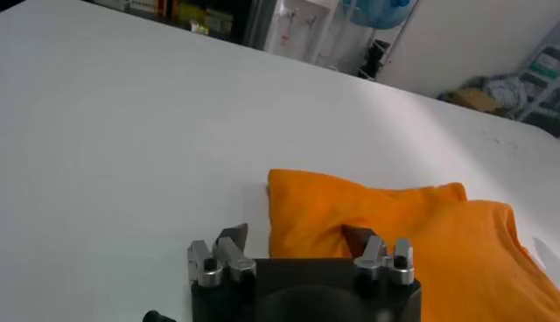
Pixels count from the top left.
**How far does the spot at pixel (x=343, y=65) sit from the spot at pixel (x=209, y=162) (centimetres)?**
192

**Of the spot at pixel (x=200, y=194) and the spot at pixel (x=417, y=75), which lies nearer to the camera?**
spot at pixel (x=200, y=194)

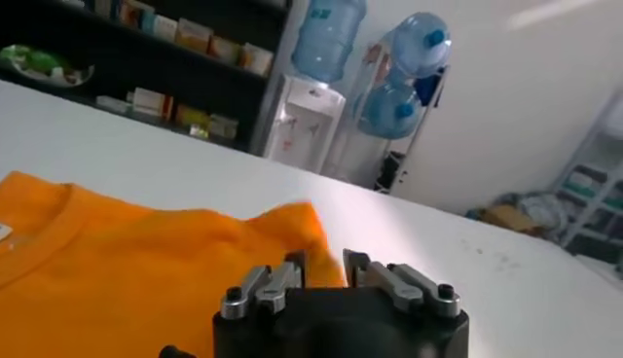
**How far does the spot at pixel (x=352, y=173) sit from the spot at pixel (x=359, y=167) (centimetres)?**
6

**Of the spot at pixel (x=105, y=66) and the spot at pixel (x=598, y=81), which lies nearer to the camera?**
spot at pixel (x=105, y=66)

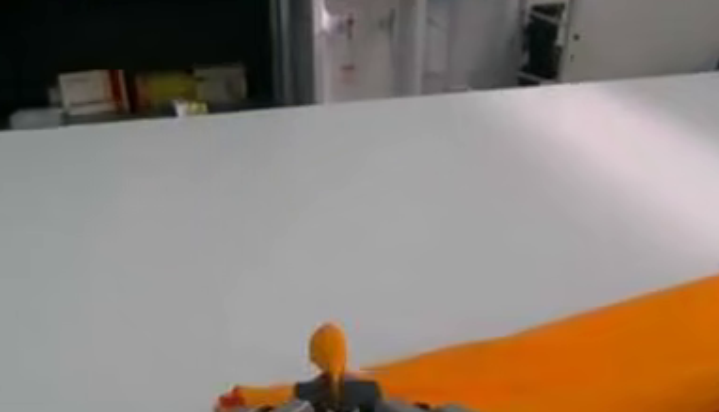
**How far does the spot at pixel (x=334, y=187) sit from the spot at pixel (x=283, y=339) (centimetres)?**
19

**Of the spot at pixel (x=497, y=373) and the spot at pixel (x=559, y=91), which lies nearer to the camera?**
spot at pixel (x=497, y=373)

